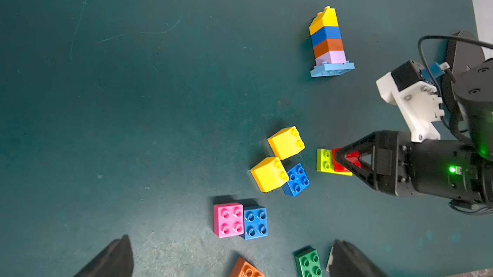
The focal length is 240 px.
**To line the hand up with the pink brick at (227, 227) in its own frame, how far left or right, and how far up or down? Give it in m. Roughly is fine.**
left 0.01 m, down 0.14 m

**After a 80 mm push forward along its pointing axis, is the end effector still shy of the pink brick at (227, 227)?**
yes

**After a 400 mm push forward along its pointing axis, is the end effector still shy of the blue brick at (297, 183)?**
no

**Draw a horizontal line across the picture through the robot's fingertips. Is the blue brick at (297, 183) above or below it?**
above

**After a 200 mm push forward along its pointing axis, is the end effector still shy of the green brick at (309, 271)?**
no

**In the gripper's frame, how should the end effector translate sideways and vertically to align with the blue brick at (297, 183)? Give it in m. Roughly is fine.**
right 0.09 m, down 0.12 m

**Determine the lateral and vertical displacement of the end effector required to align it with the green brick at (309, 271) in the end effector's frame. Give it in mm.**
right 103 mm, down 217 mm

